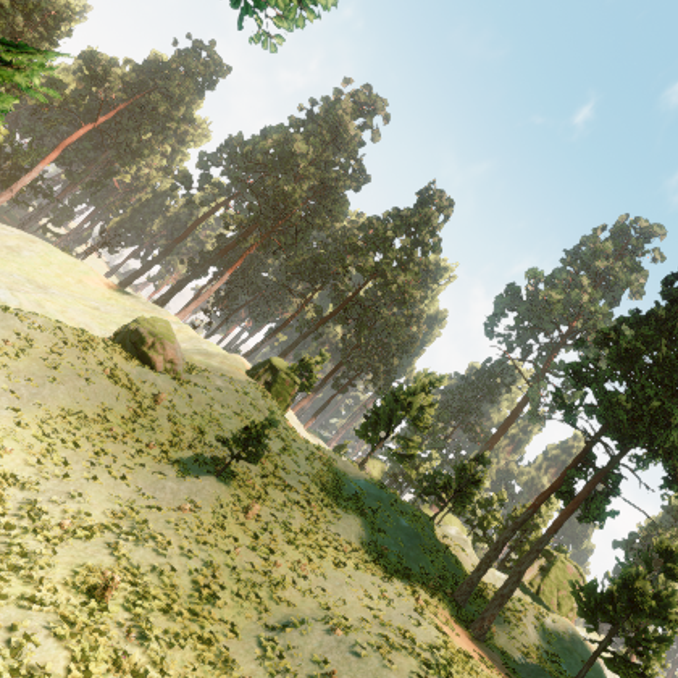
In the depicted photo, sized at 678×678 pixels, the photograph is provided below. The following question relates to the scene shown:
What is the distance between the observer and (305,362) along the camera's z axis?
146ft

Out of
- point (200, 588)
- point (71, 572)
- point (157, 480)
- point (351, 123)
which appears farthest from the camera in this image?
point (351, 123)

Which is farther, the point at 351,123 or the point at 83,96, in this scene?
the point at 83,96

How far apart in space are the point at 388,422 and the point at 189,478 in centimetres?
1944

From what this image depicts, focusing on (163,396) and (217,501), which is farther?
(163,396)

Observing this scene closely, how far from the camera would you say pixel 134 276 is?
75.2m

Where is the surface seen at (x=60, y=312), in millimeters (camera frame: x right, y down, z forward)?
(-22179, -2151, 45861)

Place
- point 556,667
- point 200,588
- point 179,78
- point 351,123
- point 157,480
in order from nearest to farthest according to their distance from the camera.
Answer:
1. point 200,588
2. point 157,480
3. point 556,667
4. point 351,123
5. point 179,78

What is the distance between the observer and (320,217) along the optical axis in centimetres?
6483

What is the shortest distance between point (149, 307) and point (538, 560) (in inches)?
1834

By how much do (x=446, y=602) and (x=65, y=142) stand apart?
67678mm

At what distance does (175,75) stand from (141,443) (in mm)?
61772

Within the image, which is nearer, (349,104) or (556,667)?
(556,667)

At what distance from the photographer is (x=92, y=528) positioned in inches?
726

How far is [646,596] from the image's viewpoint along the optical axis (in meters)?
20.5

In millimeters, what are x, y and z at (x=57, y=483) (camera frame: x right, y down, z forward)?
(-9867, 5198, 20157)

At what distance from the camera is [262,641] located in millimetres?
15775

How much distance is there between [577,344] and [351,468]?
17.3 m

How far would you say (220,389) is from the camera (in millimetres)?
34649

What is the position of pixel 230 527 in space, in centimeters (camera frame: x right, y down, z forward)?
(-414, 751, 2140)

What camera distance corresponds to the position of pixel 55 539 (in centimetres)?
1702

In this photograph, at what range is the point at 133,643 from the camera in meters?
13.7

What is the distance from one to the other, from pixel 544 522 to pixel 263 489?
32.6m
